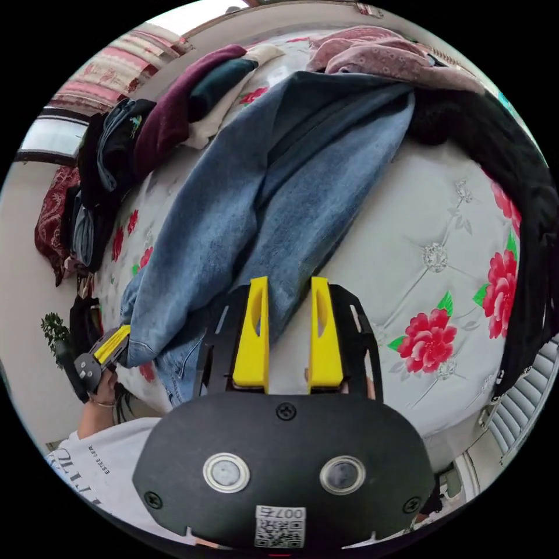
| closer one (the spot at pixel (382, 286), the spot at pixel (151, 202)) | spot at pixel (382, 286) |
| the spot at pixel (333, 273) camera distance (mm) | 195 |
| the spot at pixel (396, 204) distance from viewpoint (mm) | 167 |
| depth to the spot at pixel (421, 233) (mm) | 157 |
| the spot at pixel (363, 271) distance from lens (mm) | 184 |
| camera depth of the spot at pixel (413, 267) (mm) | 162 |
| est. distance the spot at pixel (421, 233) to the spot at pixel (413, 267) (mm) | 48 |
